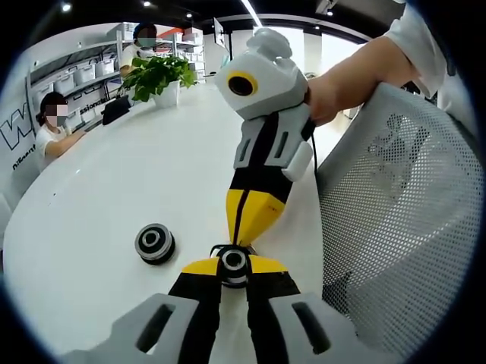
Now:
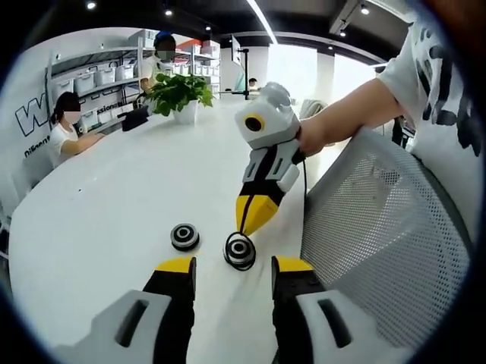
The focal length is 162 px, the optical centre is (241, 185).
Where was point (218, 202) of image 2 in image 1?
[201, 191]
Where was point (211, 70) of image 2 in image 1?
[195, 57]
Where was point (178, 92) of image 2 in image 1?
[156, 74]
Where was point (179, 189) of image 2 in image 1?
[153, 179]
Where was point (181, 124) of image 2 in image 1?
[162, 109]
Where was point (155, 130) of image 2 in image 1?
[135, 118]
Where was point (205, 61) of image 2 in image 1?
[188, 49]
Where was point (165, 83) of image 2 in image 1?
[142, 67]
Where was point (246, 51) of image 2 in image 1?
[229, 32]
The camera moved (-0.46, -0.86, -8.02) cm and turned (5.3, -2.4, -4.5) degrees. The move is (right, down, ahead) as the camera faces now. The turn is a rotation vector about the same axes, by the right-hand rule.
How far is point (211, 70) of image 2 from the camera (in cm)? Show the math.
In image 1: (195, 57)
Lens distortion: too large to triangulate
Estimated depth ~ 345.6 cm
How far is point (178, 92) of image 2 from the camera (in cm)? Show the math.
In image 1: (156, 74)
Lens distortion: too large to triangulate
Estimated depth ~ 64.5 cm
